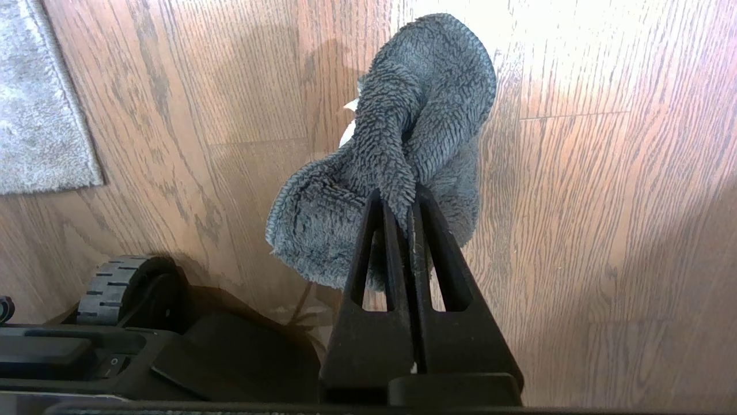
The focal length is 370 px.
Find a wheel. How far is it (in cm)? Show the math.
Position in the image: (121, 278)
Edges: (102, 265), (135, 304)
Apparent span = sqrt((135 - 102)^2 + (304 - 265)^2) = 51 px
Physical span ≈ 6.4 cm
Distance = focal length * physical span / apparent span = 370 * 6.4 / 51 = 46.4 cm
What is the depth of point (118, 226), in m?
0.521
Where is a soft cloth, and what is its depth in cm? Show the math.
Position in the image: (47, 153)
Edges: (51, 29), (51, 189)
Apparent span = 189 - 29 = 160 px
Physical span ≈ 19.2 cm
Distance = focal length * physical span / apparent span = 370 * 19.2 / 160 = 44.4 cm
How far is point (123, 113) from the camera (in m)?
0.455
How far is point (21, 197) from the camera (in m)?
0.509
